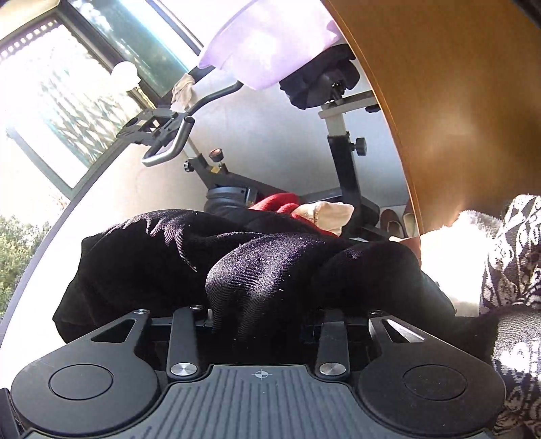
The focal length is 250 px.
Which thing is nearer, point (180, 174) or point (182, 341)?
point (182, 341)

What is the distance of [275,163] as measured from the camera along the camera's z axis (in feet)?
3.971

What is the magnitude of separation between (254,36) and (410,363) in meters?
0.562

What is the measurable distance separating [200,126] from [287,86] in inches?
29.39

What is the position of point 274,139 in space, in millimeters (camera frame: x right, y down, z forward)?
(73, -441, 1110)

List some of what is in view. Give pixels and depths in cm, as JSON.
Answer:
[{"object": "lilac plastic basin", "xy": [270, 40], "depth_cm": 40.7}]

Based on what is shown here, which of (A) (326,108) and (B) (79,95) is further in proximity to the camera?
(B) (79,95)

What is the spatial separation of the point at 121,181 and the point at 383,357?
1352 mm

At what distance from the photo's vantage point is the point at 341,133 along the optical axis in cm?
62.9

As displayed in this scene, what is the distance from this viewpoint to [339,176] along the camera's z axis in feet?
2.462

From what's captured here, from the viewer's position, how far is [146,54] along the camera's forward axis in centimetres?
108.5

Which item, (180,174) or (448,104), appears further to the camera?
(180,174)

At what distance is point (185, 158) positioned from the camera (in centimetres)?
134.9

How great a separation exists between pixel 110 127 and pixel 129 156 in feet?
0.811

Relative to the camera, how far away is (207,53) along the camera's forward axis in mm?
458

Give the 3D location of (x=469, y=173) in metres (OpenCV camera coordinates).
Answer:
(0.314, -0.093, 0.271)

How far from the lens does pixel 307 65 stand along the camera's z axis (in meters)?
0.467

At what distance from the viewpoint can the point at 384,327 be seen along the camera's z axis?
3.04 inches
